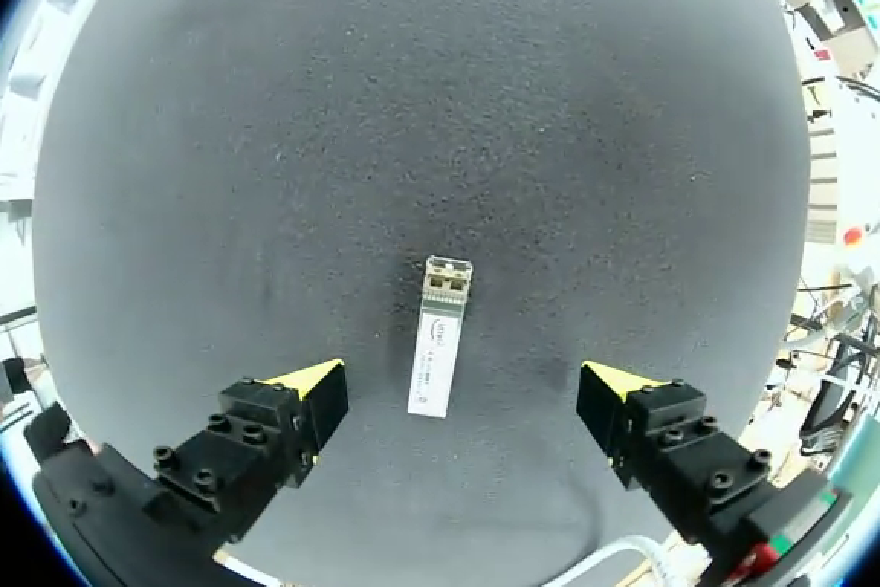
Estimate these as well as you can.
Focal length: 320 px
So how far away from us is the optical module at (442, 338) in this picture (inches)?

The optical module at (442, 338) sits about 3.9in away.

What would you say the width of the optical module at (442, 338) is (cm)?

roughly 1.3cm

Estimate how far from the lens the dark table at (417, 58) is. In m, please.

0.100m.

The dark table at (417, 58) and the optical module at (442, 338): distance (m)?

approx 0.096m

